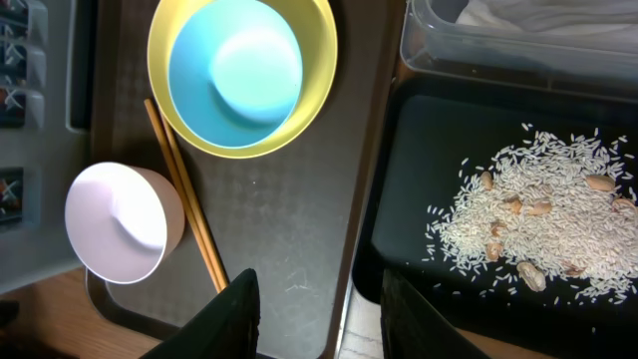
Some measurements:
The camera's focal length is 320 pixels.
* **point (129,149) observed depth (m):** 0.349
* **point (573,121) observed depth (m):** 0.251
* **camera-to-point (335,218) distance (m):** 0.305
